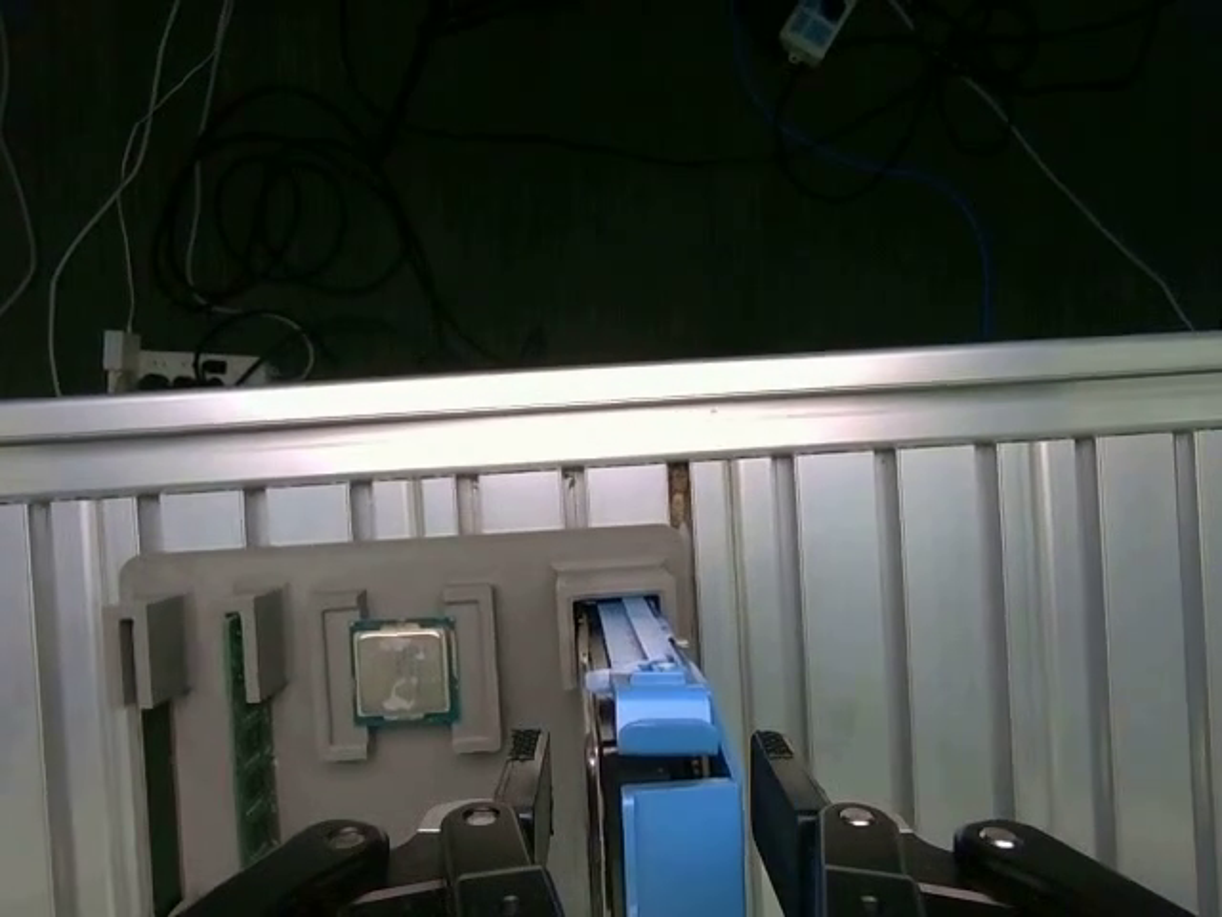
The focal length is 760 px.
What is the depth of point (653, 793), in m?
0.13
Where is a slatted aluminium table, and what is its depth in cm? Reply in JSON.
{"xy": [917, 575], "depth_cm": 28.9}
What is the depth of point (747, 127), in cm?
110.6
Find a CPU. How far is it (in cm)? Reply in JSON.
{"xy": [403, 673], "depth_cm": 26.2}
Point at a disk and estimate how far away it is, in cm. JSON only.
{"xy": [673, 841], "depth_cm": 12.7}
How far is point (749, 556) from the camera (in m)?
0.29
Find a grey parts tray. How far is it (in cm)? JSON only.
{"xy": [193, 575], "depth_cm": 27.1}
